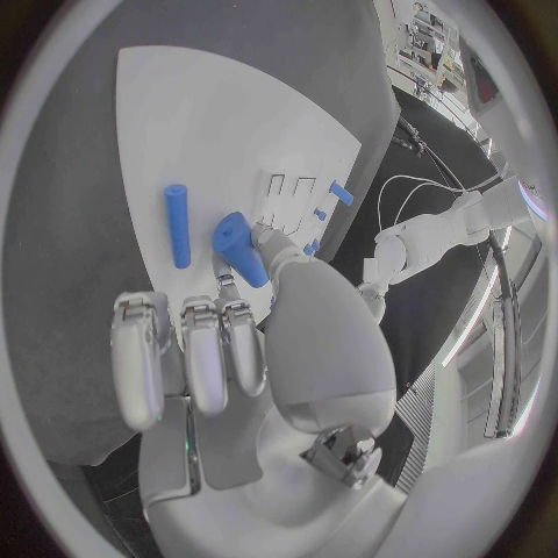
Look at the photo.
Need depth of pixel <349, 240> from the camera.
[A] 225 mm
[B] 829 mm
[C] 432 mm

[B] 829 mm

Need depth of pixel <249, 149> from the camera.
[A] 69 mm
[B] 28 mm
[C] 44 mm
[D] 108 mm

[D] 108 mm

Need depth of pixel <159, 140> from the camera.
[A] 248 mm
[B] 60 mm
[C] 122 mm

[B] 60 mm

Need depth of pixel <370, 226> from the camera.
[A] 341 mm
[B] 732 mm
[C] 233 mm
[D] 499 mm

[B] 732 mm

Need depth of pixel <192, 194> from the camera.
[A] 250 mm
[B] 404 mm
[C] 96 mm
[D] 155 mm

[C] 96 mm

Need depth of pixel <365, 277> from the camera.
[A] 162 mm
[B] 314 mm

[B] 314 mm

